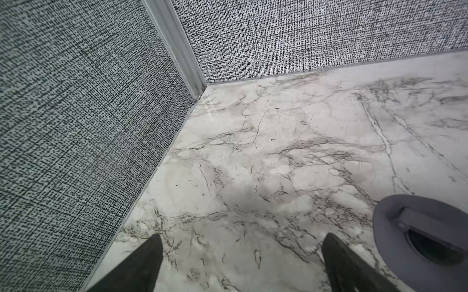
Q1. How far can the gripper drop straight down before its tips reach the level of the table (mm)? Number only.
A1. 100

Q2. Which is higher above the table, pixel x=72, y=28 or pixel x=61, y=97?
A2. pixel x=72, y=28

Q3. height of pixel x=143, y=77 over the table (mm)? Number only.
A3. 90

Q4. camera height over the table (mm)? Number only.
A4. 200

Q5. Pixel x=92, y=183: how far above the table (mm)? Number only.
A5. 35

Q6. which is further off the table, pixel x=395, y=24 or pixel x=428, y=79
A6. pixel x=395, y=24

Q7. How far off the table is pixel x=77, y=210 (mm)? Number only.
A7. 27

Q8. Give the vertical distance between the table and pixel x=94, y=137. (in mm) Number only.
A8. 78

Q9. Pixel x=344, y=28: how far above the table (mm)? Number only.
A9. 47

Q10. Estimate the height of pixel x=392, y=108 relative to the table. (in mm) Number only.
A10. 0

